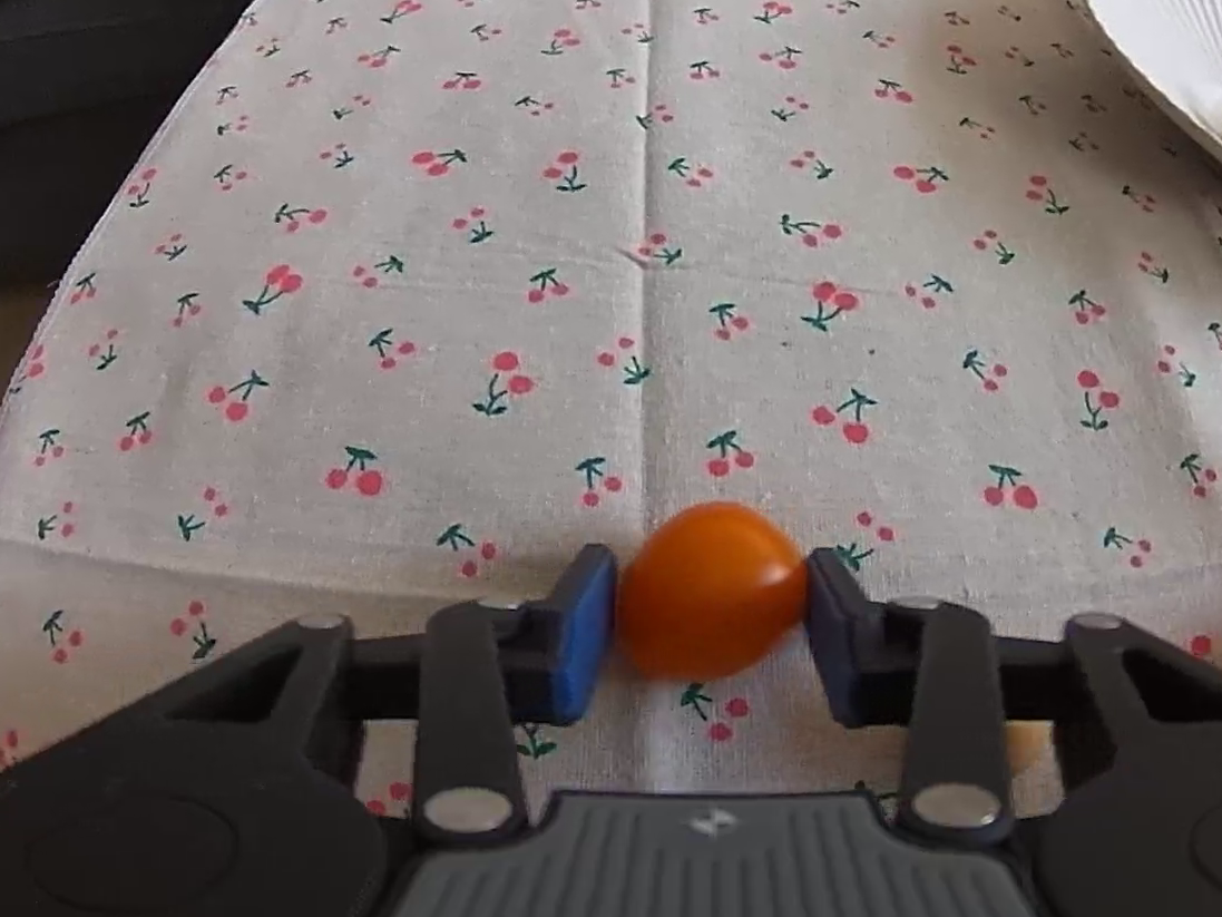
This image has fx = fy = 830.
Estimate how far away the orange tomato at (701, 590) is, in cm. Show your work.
Physical size ≈ 2.9 cm
Edge pixels: (650, 535), (761, 656)
Size in the image = √((761 − 650)² + (656 − 535)²) = 164 px
Distance from the camera = focal length × physical size ÷ size in the image = 830 × 2.9 ÷ 164 = 14.7 cm
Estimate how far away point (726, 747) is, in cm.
14.8
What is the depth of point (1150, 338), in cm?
21.8
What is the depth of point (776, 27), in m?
0.306
